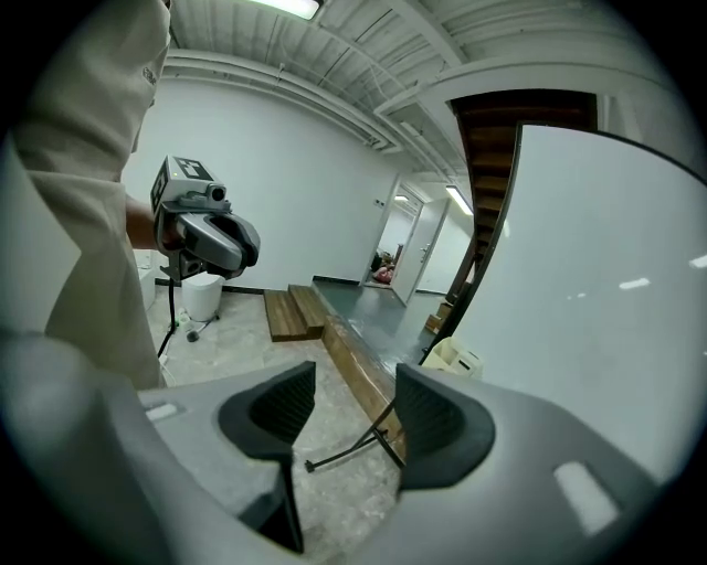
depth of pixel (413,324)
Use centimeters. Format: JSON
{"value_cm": 219.1}

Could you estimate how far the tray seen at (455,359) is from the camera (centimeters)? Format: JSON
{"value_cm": 33.4}

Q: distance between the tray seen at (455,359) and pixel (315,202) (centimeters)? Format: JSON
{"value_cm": 227.4}

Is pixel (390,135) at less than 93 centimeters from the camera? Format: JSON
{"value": false}

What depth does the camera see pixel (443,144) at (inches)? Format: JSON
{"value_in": 69.4}

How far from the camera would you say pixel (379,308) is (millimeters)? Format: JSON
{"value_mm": 2394}

